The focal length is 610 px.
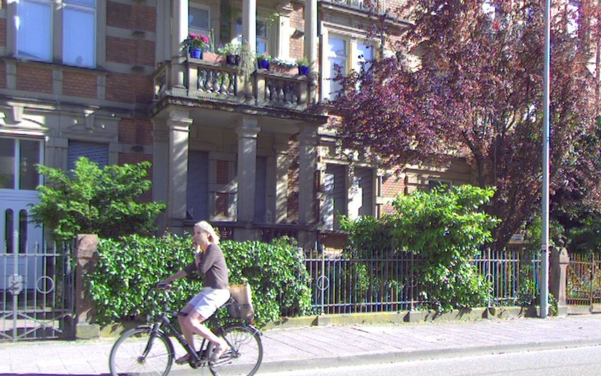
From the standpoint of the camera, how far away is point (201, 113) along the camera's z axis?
604 inches

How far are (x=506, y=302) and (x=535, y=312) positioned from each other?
2.26 feet

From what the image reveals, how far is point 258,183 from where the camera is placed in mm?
17432

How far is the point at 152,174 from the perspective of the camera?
15.7 metres

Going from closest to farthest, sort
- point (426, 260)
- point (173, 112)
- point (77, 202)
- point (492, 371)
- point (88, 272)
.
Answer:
point (492, 371)
point (88, 272)
point (77, 202)
point (426, 260)
point (173, 112)

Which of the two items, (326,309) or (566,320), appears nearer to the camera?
(326,309)

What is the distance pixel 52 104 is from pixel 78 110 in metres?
0.61

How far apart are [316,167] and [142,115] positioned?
5276 mm

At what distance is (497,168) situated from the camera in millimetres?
14841

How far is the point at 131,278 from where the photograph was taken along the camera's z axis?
951 cm

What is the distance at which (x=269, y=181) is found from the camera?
17.3 metres

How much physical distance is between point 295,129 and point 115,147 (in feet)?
15.6

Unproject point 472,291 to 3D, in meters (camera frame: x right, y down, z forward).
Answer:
(3.72, 2.15, 12.91)

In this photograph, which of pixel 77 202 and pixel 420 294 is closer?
pixel 77 202

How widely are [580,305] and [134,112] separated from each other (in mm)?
12023

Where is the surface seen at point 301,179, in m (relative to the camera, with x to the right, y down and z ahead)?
(0.02, -0.19, 15.69)

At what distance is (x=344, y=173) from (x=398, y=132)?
6345 millimetres

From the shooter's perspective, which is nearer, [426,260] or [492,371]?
[492,371]

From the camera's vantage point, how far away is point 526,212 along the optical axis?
15.1m

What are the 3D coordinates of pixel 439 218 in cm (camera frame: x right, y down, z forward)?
(271, 58, 1185)

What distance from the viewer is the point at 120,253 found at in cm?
949

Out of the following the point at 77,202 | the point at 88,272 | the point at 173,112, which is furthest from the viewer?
the point at 173,112

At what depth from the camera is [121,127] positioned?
15.8m
